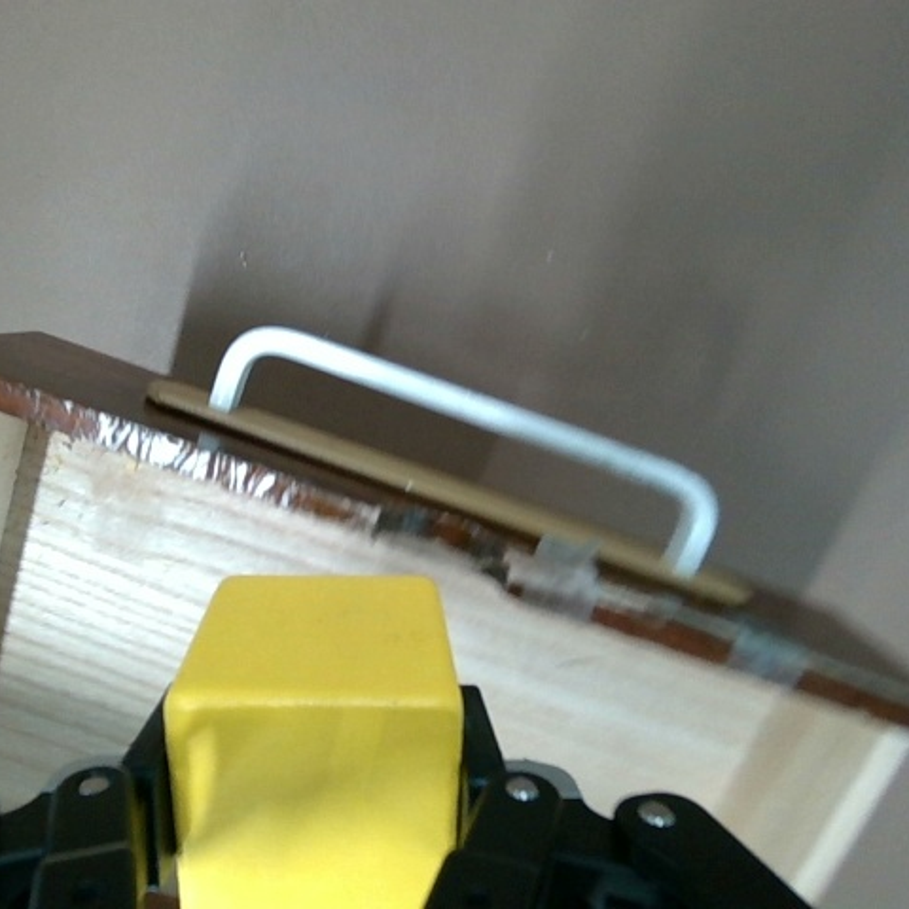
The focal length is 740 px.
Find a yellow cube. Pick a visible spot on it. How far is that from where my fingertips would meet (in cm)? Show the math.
Where the fingertips would meet: pixel (329, 724), depth: about 16.4 cm
Yellow cube: pixel (311, 711), depth: about 12.1 cm
Ahead = object depth - fingertip depth = 12.1 - 16.4 = -4.3 cm
Right of the fingertips: about 0.0 cm
Down from the fingertips: about -1.8 cm
Distance = sqrt(ahead^2 + right^2 + down^2) = sqrt((-4.3)^2 + 0.0^2 + (-1.8)^2) = 4.7 cm
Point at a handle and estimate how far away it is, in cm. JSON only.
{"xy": [438, 396], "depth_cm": 23.1}
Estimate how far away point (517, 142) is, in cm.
34.5
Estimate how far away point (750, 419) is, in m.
0.369
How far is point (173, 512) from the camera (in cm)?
28.0
